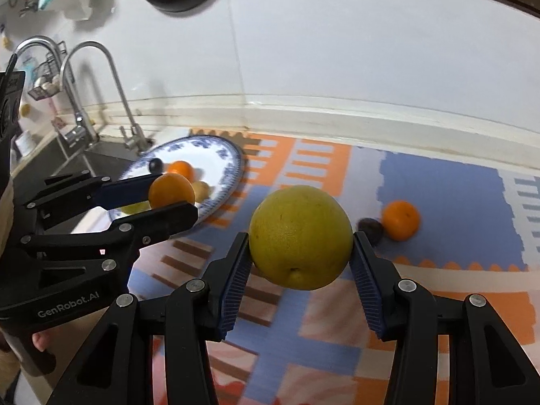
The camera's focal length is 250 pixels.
Quick one: is the large yellow-green citrus fruit under 30mm wide?
[A] Yes [B] No
[B] No
between the tap and the large yellow-green citrus fruit which is further from camera
[A] the large yellow-green citrus fruit [B] the tap
[B] the tap
What's the spatial distance between the large yellow-green citrus fruit at x=301, y=237 and the tap at x=115, y=76?
[A] 77mm [B] 140mm [C] 255mm [D] 463mm
[D] 463mm
